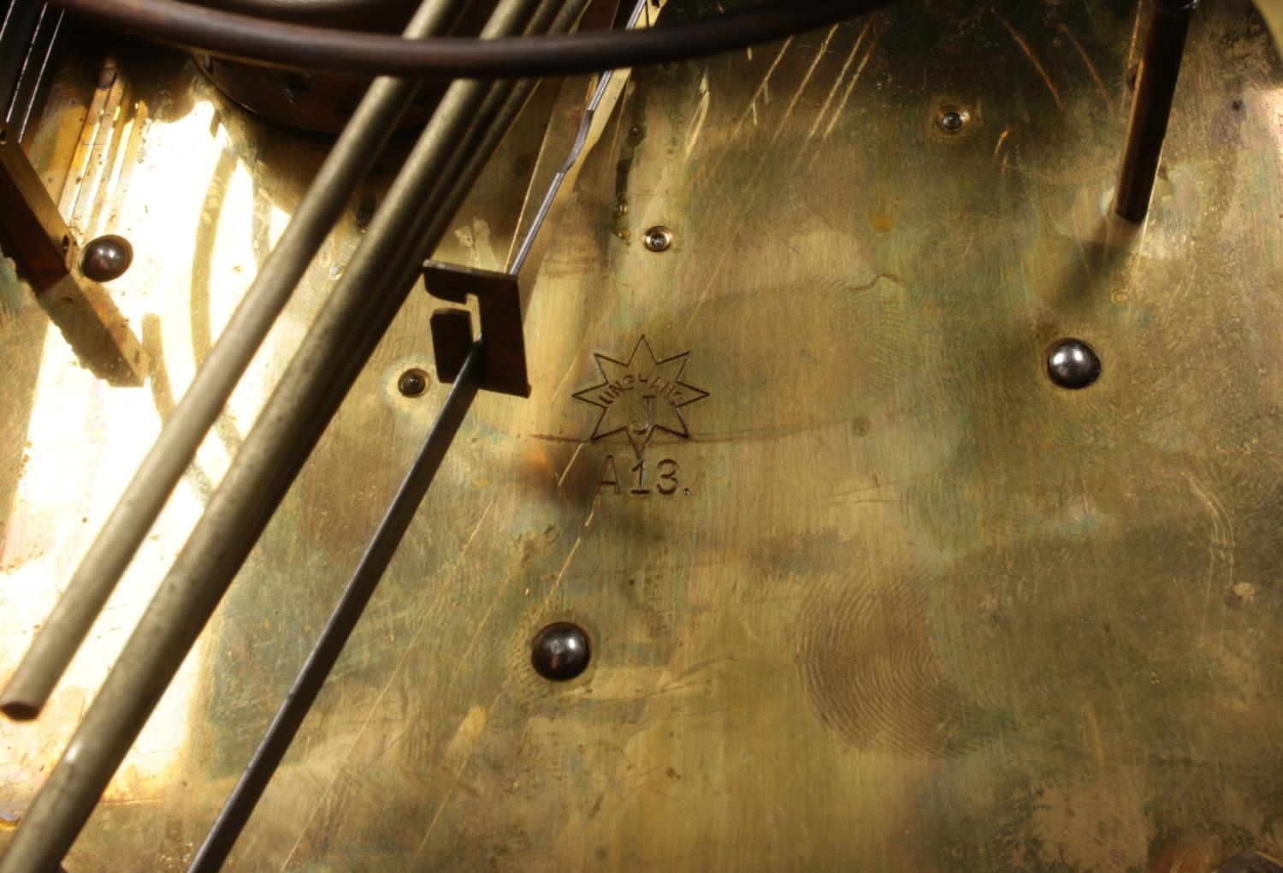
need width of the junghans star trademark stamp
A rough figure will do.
about 1 centimetre

